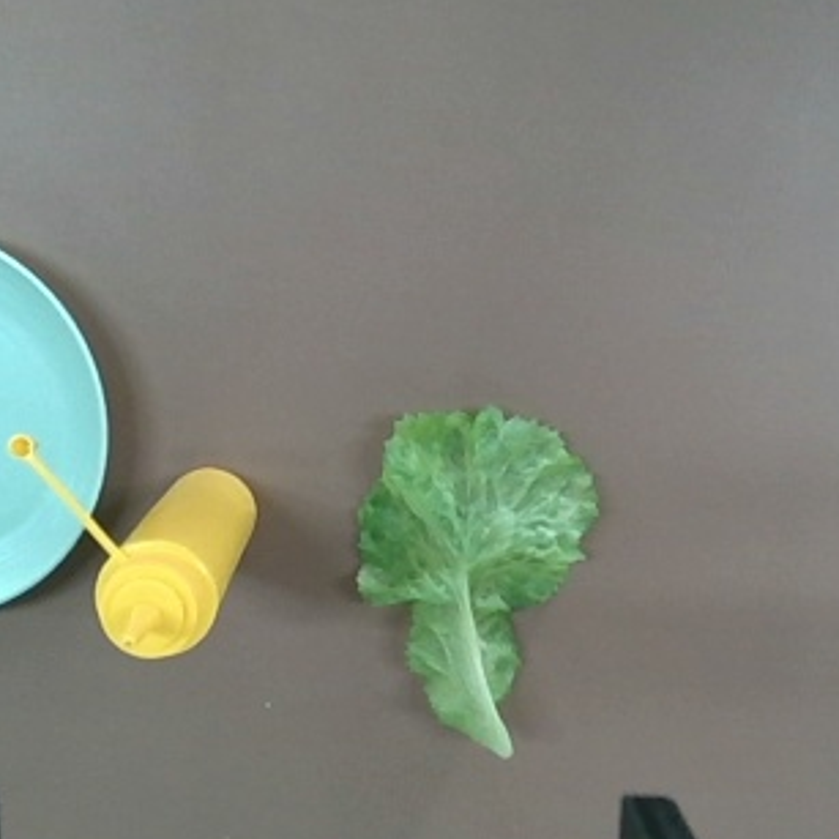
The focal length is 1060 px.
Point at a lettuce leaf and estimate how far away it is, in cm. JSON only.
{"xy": [471, 531], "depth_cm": 52.3}
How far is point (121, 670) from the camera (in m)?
0.56
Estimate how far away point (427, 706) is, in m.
0.56
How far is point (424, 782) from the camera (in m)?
0.57
